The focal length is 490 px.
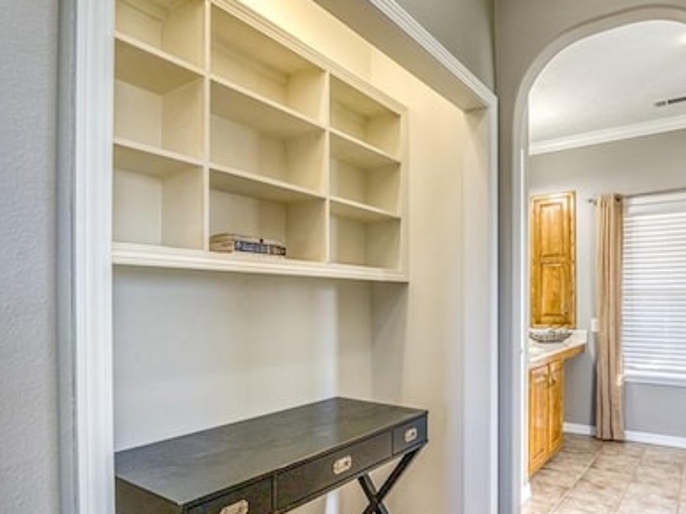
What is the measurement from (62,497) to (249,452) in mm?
829

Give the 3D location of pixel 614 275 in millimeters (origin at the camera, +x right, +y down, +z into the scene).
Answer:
(2338, 165, 3993)

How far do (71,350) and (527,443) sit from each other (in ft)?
9.67

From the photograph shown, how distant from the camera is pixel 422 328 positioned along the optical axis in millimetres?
2390

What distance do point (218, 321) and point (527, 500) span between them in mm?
2251

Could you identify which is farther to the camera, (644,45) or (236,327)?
(644,45)

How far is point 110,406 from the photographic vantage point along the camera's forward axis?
32.9 inches

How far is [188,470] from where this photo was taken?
141cm

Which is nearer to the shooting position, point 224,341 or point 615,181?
point 224,341

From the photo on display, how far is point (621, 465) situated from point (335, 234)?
2834 millimetres

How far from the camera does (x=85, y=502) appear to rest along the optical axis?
78cm

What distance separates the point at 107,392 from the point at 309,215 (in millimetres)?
1361

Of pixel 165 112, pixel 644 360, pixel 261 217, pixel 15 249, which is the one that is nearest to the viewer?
pixel 15 249

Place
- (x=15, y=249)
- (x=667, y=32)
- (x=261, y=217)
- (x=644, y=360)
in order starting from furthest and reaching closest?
1. (x=644, y=360)
2. (x=667, y=32)
3. (x=261, y=217)
4. (x=15, y=249)

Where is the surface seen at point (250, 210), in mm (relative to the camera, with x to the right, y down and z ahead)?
(-362, -180, 2066)

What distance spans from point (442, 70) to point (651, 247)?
3.09 m

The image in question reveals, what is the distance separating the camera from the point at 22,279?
0.77m

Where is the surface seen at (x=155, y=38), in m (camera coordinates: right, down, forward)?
(-0.61, -0.72, 1.78)

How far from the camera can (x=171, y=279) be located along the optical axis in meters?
1.75

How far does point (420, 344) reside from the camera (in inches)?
94.1

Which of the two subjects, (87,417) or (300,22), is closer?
(87,417)

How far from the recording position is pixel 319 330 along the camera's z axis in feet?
7.59

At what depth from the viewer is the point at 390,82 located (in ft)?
8.50
